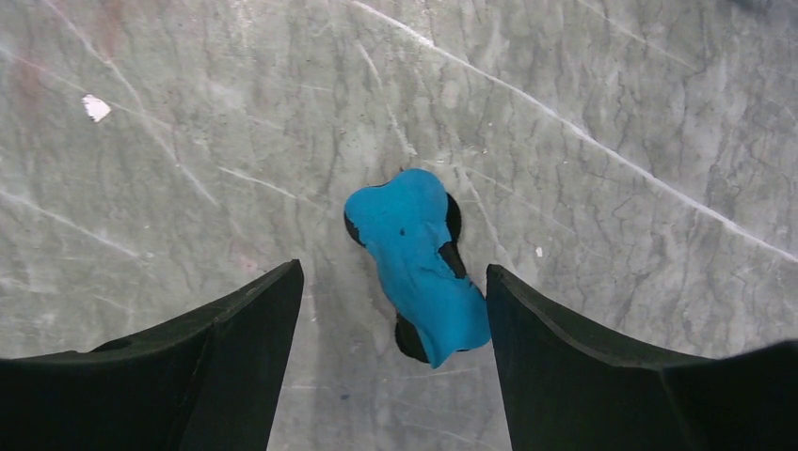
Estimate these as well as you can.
1. how far left-right is the blue eraser relative to the hand
Report lengths in m. A rough figure will do.
0.01 metres to the right
